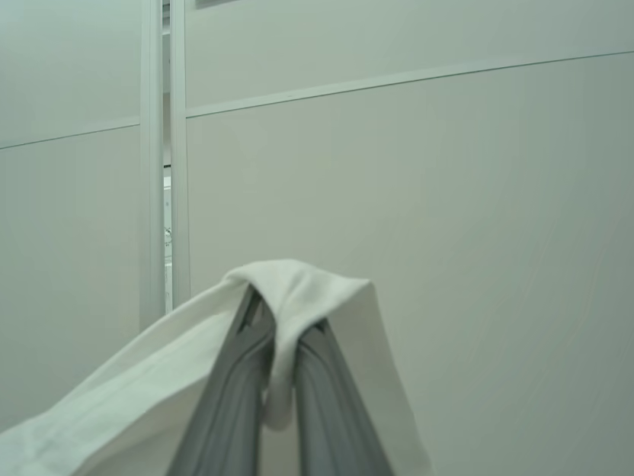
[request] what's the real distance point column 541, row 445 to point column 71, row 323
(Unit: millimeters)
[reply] 701 mm
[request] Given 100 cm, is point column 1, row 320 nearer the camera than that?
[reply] yes
